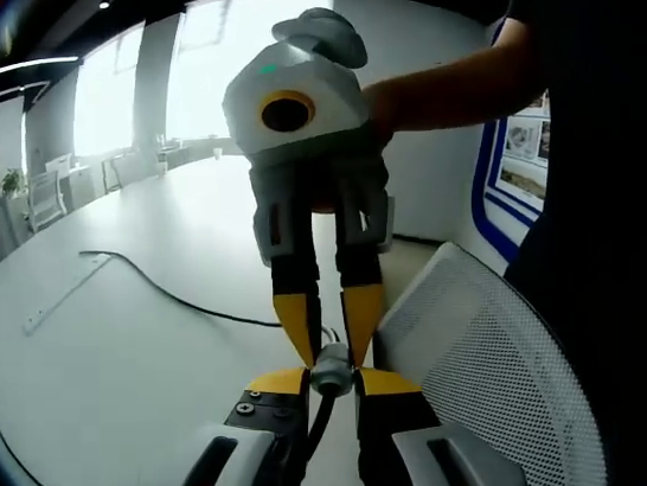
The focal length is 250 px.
Determine whether the gland seen at <330, 371> is positioned farther from the camera than the spot at pixel <255, 388>.
Yep.
Estimate how far from the lens the spot at pixel <174, 323> is.
30.6 cm.
How far into the scene is the spot at pixel <266, 331>, counting from the camera?
32.3 cm.
From the camera, how far is the spot at pixel <230, 165>?
150.3 cm.
Determine whether the spot at pixel <254, 178> is located at a distance greater than 6.4 cm from the camera.
Yep.
